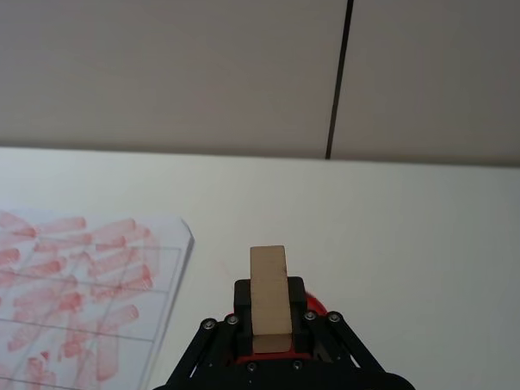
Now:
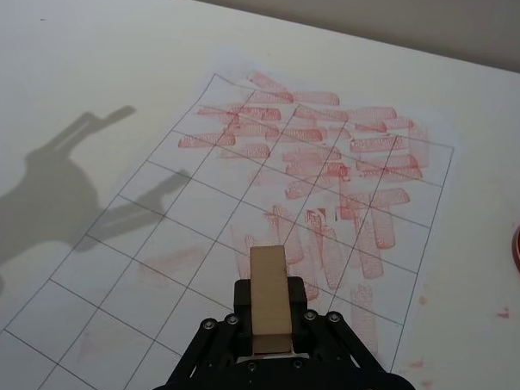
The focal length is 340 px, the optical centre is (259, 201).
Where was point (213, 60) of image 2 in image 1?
out of view
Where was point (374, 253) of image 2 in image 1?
[94, 388]
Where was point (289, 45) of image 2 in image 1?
[44, 175]
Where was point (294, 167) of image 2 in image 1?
[24, 310]
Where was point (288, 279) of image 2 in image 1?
on the gripper
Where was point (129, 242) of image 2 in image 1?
out of view
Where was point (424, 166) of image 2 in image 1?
[154, 274]
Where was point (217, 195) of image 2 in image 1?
out of view
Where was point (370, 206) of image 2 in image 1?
[98, 333]
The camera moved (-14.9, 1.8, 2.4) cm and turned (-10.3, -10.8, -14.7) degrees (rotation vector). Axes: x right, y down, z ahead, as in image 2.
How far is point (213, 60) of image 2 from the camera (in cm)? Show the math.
In image 1: out of view, so can't triangulate
Depth ≈ 30.1 cm
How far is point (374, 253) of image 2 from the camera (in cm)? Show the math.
In image 1: (94, 388)
Lens distortion: small
Corrected for the turn = (94, 388) rotated by (10.3, 10.8, 14.7) degrees = (146, 272)
Parallax in x = 146 − 374 = -228 px
Pixels from centre = 146 − 259 = -113 px
Depth = (focal length × move right − pixels from centre × move ahead) ÷ parallax = (340 × (-14.9) − (-113) × 2.4) ÷ (-228) = (-5066 − (-271.2)) ÷ (-228) = -4794.8 ÷ (-228) = 21.0 cm
